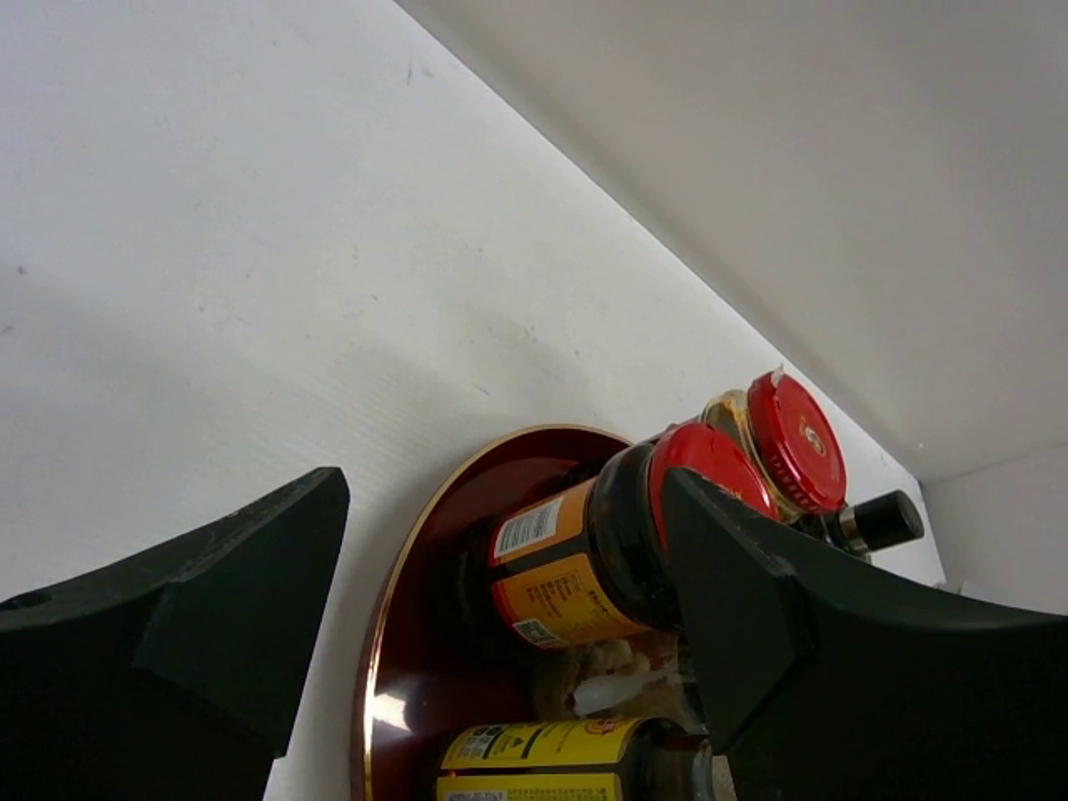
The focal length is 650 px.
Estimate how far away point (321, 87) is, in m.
0.368
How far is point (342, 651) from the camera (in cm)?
24.7
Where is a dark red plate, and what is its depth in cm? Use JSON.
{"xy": [421, 688], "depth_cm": 25.6}
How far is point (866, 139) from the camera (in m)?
0.531
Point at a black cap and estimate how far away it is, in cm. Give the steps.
Position in the image: (888, 521)
Endpoints: (859, 531), (919, 510)
Size in pixels = sqrt((919 - 859)^2 + (531 - 510)^2) = 64 px
Actual size ≈ 3.1 cm
Distance = focal length * actual size / size in pixels = 650 * 3.1 / 64 = 31.5 cm
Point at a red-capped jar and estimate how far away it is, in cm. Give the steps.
Position in the image: (773, 418)
Endpoints: (743, 391), (838, 510)
Size in pixels = sqrt((838 - 743)^2 + (510 - 391)^2) = 152 px
Actual size ≈ 6.4 cm
Distance = focal length * actual size / size in pixels = 650 * 6.4 / 152 = 27.4 cm
